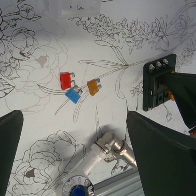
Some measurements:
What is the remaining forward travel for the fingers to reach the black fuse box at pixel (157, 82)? 103 mm
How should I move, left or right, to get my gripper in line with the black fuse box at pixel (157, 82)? right
